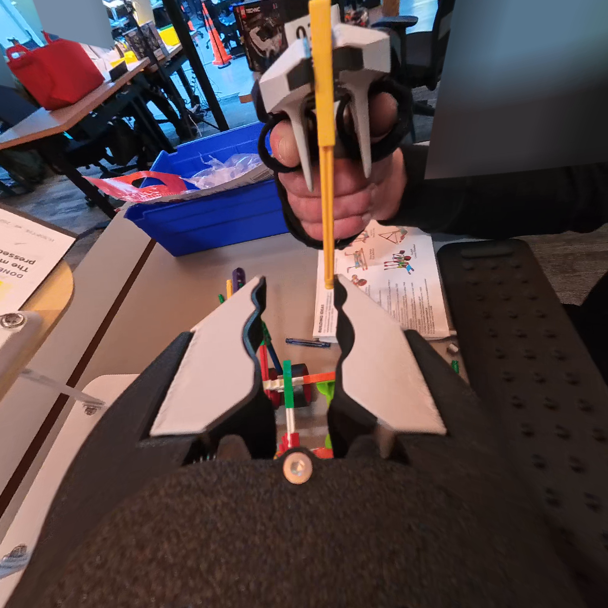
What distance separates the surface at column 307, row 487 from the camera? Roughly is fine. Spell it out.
Five centimetres

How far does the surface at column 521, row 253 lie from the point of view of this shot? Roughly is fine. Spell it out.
Twenty-nine centimetres

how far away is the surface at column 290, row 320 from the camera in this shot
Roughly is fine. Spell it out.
Thirty-four centimetres

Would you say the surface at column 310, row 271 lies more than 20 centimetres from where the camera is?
Yes

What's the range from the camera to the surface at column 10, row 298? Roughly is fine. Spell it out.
Twenty centimetres

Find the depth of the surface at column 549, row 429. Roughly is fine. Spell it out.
Twenty centimetres

